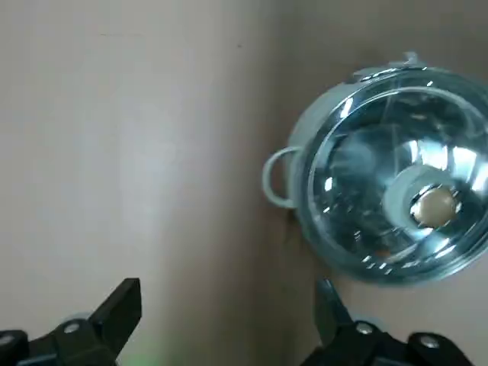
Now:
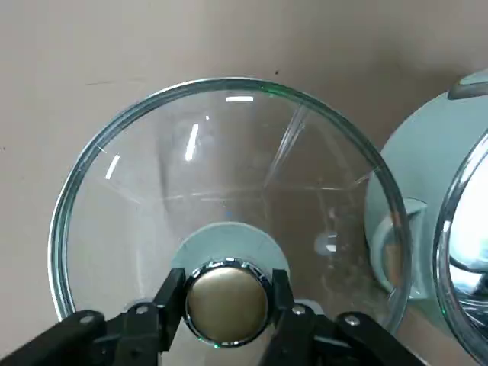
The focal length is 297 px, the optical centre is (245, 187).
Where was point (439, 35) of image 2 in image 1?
[366, 34]
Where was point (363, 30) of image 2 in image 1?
[309, 22]
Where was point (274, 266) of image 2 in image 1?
moved
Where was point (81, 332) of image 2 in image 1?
on the gripper
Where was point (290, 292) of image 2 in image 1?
on the gripper
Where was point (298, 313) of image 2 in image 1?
on the gripper
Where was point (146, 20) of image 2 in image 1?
out of view
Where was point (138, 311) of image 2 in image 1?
on the gripper
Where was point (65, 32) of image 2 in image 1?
out of view
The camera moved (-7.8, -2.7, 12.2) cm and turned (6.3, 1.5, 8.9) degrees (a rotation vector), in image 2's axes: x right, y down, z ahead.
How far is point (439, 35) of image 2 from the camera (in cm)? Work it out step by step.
Match in image 1: (366, 34)
Lens distortion: small
Without the rotation = (366, 34) rotated by (-6.3, -1.5, -8.9) degrees = (330, 59)
Disparity in x = 330 − 439 = -109 px
Pixels from centre = 330 − 245 = 85 px
Depth = (focal length × move right − pixels from centre × move ahead) ÷ disparity = (297 × (-7.8) − 85 × 12.2) ÷ (-109) = (-2316.6 − 1037) ÷ (-109) = -3353.6 ÷ (-109) = 30.8 cm
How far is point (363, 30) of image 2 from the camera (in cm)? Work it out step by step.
Match in image 1: (309, 22)
Lens distortion: small
Without the rotation = (309, 22) rotated by (-6.3, -1.5, -8.9) degrees = (275, 56)
Disparity in x = 275 − 363 = -88 px
Pixels from centre = 275 − 245 = 30 px
Depth = (focal length × move right − pixels from centre × move ahead) ÷ disparity = (297 × (-7.8) − 30 × 12.2) ÷ (-88) = (-2316.6 − 366) ÷ (-88) = -2682.6 ÷ (-88) = 30.5 cm
